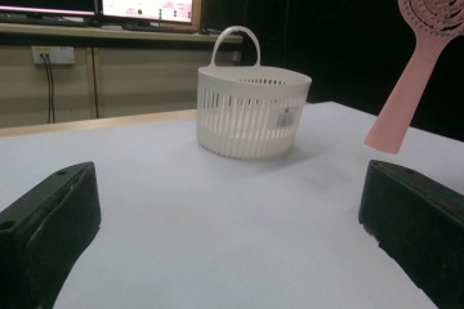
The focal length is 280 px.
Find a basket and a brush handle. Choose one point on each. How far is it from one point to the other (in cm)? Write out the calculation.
Basket: at (253, 112), depth: about 33.1 cm
Brush handle: at (401, 103), depth: about 24.7 cm
Gap in the image plane: about 11.7 cm
Depth gap = 33.1 - 24.7 = 8.4 cm
Total distance = sqrt(gap in the image plane^2 + depth gap^2) = sqrt(11.7^2 + 8.4^2) = 14.4 cm
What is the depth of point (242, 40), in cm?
153.2
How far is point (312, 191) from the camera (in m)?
0.310
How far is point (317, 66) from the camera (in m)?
1.265
